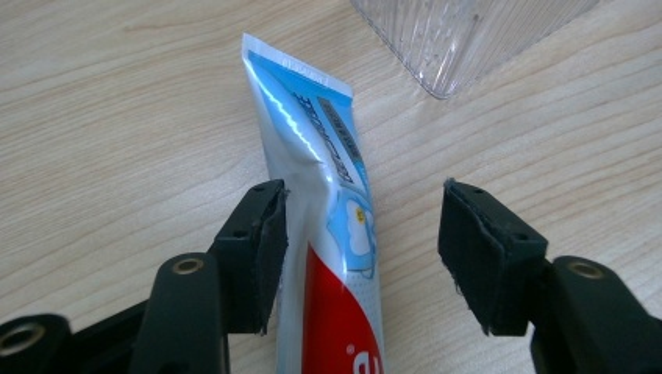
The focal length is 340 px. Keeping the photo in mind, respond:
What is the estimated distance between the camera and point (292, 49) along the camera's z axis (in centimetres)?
16.8

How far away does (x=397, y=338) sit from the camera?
0.129 m

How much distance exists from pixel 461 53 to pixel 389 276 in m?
0.094

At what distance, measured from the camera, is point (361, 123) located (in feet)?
0.508

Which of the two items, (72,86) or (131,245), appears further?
(72,86)

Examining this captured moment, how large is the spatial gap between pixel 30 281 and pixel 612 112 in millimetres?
264

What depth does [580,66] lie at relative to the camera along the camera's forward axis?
0.156 m

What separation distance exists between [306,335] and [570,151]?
134 mm

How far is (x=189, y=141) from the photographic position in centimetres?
15.7

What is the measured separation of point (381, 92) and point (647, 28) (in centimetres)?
12.9

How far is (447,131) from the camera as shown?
0.496 feet

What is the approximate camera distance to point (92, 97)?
167 mm

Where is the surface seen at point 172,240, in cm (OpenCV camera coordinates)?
(-6.8, 2.3, 14.5)

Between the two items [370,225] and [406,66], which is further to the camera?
[406,66]

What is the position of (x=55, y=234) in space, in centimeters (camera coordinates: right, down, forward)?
(-12.2, 2.1, 14.9)

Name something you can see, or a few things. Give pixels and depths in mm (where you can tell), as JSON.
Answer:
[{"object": "clear ribbed container", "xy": [469, 39]}, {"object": "toothpaste tube", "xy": [320, 179], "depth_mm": 104}]

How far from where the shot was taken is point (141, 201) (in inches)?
5.92

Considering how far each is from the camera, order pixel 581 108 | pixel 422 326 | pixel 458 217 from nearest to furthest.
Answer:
1. pixel 458 217
2. pixel 422 326
3. pixel 581 108
